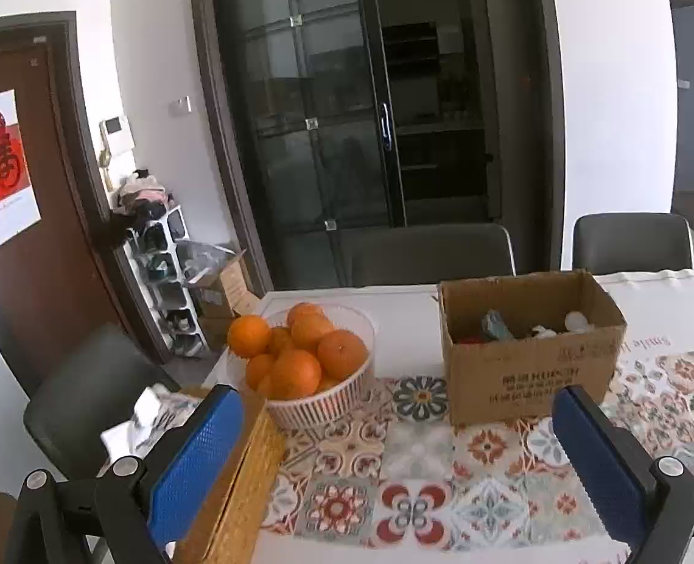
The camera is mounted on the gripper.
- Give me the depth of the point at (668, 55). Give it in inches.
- 36.3 inches.
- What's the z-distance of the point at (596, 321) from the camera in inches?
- 17.6 inches.
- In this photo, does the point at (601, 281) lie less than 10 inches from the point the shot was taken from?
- No.
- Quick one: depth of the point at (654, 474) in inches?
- 2.1 inches.
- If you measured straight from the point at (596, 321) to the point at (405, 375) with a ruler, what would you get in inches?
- 12.3 inches.
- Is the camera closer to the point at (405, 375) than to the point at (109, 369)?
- Yes.
